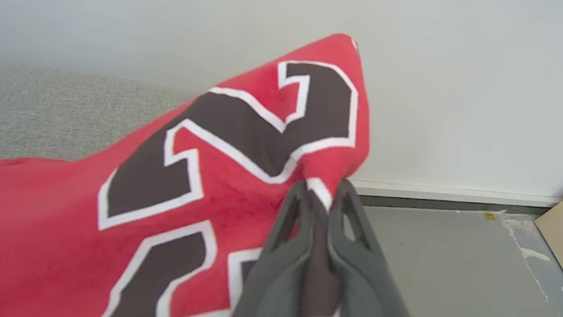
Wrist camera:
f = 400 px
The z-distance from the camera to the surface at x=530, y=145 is 66.6 centimetres.
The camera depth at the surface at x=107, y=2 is 40.8 centimetres.
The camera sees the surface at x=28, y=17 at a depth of 40.9 centimetres.
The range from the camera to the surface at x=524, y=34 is 50.1 centimetres.
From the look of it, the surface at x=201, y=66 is 48.6 centimetres from the camera.
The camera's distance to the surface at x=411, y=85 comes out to 54.7 centimetres.
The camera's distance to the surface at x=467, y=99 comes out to 57.8 centimetres.
